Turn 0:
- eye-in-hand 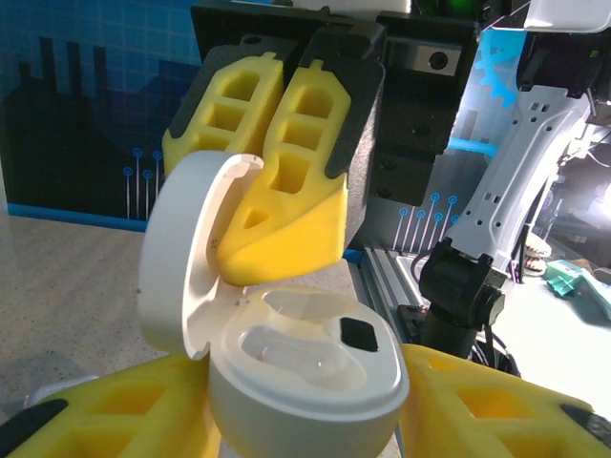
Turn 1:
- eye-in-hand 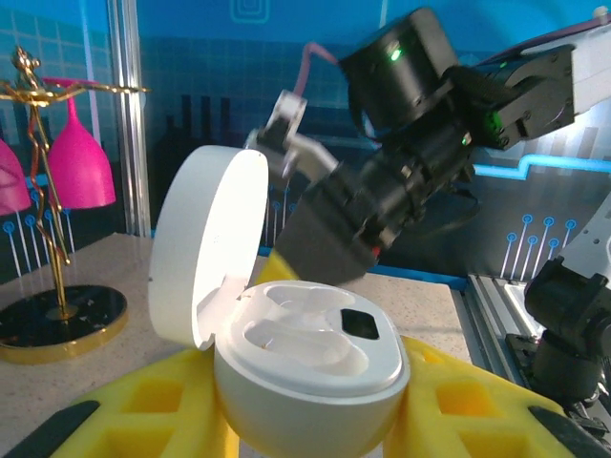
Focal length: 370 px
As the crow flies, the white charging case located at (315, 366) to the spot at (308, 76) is 70.1 cm.
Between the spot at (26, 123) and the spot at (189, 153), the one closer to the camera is the spot at (26, 123).
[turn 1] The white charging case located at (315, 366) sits 6.5 cm from the camera.
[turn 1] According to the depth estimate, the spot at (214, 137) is 77.2 cm from the camera.
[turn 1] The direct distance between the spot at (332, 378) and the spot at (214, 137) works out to 76.7 cm.
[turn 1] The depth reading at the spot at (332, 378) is 6.1 cm.
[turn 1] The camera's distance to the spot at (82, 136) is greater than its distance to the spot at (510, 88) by 24.6 cm.
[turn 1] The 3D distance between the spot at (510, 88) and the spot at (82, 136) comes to 50.9 cm.
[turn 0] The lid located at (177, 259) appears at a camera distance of 6.7 cm.
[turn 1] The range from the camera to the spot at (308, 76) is 69.4 cm.
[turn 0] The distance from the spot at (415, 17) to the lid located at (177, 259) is 11.2 cm.
